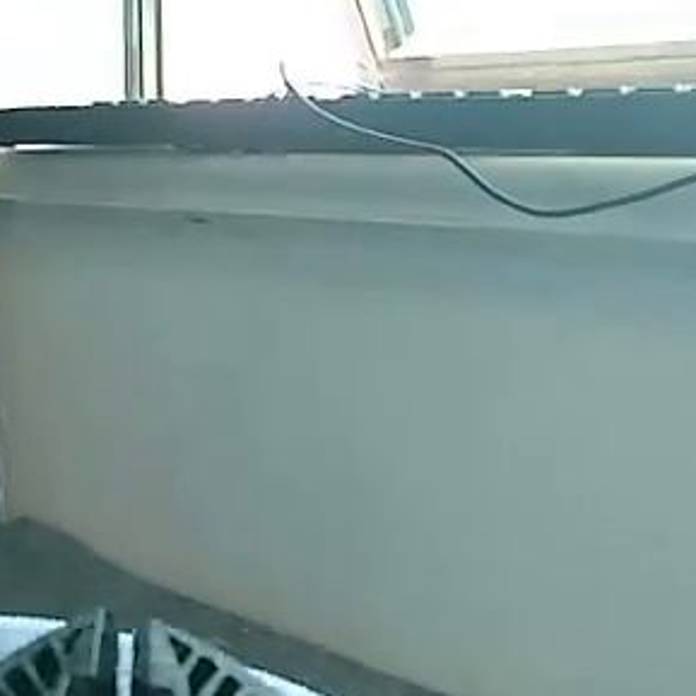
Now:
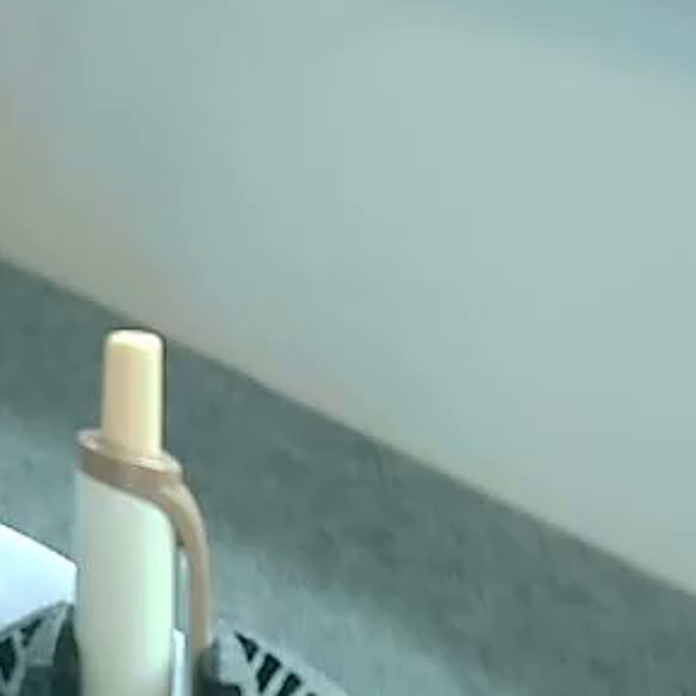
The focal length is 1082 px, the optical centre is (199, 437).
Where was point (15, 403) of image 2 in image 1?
out of view
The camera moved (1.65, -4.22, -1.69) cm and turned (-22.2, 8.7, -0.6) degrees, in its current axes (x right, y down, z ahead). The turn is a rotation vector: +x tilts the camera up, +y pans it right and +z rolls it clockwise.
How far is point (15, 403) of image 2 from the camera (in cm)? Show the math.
In image 1: out of view, so can't triangulate
Estimated depth ≈ 55.0 cm
